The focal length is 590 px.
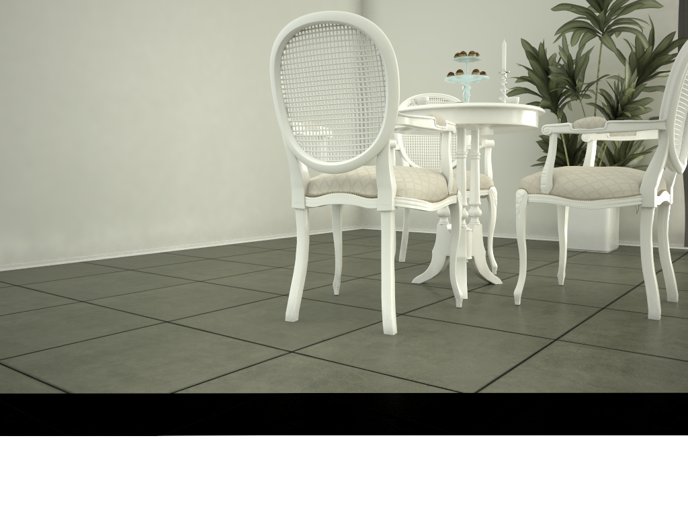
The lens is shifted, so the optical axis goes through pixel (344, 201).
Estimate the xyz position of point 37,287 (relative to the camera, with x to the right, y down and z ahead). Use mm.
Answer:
(-1464, 410, 2831)

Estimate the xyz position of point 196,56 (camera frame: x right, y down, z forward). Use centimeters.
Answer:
(-110, -108, 441)

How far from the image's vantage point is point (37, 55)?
3494 millimetres

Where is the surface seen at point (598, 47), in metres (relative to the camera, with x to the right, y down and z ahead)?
(2.00, -1.22, 4.66)

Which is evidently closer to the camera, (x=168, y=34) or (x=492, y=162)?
(x=168, y=34)

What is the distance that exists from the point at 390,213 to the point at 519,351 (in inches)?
23.3

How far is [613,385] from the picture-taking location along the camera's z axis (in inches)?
58.8

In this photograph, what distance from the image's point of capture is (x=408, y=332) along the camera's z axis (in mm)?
2001

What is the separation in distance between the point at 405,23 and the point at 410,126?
13.3 feet

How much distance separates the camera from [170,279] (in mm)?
3070

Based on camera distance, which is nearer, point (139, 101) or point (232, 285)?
point (232, 285)

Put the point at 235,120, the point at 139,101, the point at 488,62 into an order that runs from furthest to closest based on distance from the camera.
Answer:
1. the point at 488,62
2. the point at 235,120
3. the point at 139,101

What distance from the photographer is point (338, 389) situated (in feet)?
4.81

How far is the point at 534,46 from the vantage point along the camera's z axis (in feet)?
16.3

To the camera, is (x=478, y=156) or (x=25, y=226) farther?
(x=25, y=226)

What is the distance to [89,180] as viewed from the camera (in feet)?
12.4

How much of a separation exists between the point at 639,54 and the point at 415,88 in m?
2.09

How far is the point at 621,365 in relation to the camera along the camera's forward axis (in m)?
1.65

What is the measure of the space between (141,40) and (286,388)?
10.7 ft

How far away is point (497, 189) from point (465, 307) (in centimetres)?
300

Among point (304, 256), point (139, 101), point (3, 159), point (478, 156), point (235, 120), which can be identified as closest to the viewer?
point (304, 256)

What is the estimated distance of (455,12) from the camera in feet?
17.7

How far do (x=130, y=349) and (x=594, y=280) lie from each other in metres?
2.27
